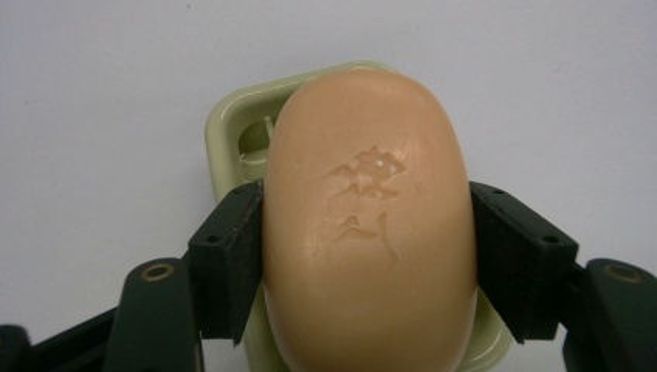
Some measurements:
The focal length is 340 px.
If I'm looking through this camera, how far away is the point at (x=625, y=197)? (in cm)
around 15.3 centimeters
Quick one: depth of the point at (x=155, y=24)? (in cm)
around 19.3 centimeters
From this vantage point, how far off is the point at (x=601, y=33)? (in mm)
around 190 millimeters
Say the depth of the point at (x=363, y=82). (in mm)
around 87 millimeters
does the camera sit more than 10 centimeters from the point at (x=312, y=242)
no
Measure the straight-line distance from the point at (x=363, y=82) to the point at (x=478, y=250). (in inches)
around 2.1 inches
